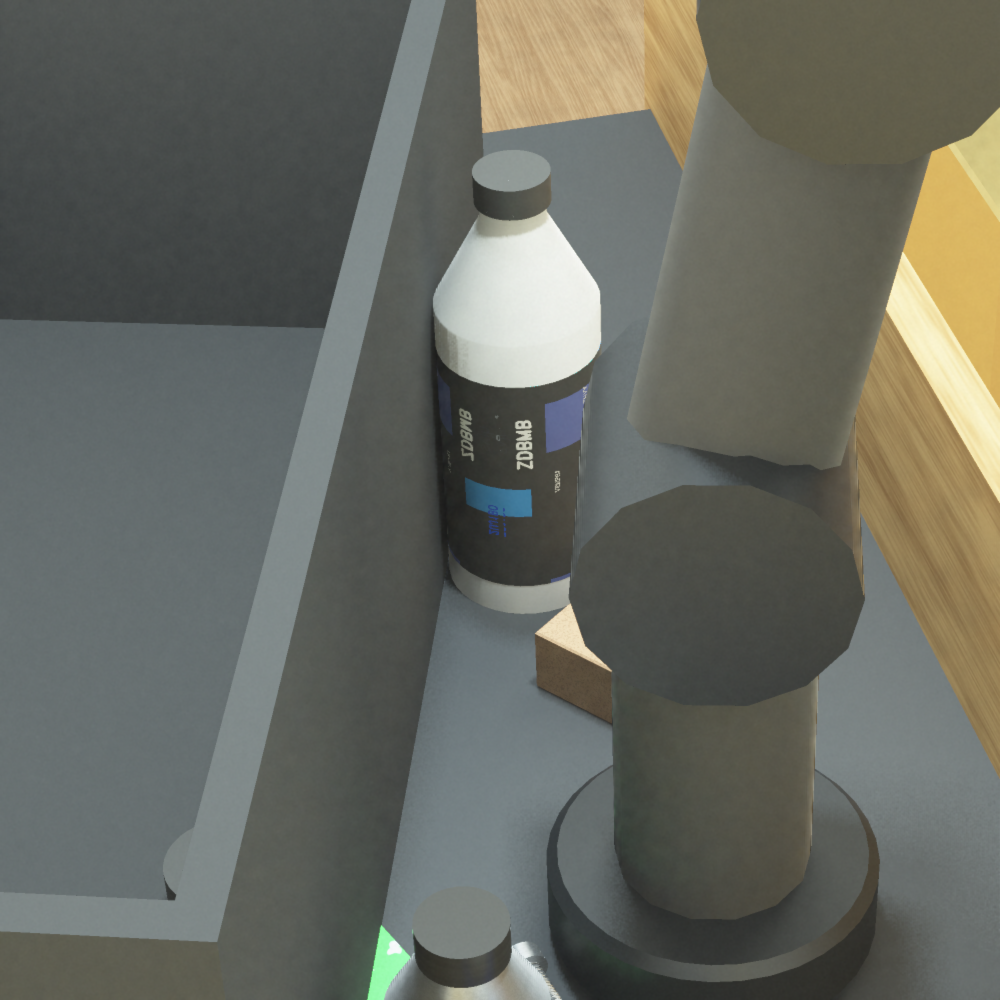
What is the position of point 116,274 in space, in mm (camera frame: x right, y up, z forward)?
(-180, 106, 1308)

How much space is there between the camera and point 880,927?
39.67 inches

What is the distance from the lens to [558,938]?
3.258 feet

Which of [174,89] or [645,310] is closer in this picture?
[174,89]

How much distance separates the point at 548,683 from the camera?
1.11 meters

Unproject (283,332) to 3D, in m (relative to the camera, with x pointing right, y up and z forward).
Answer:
(-0.102, 0.079, 1.314)

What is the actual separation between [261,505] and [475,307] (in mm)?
186

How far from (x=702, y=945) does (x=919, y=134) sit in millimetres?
329

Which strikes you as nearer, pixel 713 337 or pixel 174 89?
pixel 713 337

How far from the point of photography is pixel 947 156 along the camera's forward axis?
241.8 centimetres

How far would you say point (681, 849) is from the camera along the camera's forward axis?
948 mm

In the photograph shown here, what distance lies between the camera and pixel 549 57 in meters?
3.07

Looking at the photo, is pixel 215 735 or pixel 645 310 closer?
pixel 215 735

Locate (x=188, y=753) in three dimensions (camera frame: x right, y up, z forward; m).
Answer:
(-0.122, -0.099, 1.089)

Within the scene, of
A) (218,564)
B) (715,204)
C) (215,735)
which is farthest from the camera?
(218,564)

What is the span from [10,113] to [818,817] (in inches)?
20.16

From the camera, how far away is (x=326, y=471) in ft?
2.86

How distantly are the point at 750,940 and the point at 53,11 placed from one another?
534 mm

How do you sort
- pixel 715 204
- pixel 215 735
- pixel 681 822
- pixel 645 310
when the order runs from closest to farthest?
pixel 715 204 < pixel 681 822 < pixel 215 735 < pixel 645 310

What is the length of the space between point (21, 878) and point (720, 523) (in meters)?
0.34

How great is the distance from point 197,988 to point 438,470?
43.7 cm

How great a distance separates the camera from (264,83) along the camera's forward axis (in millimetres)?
1236

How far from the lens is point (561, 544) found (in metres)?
1.13
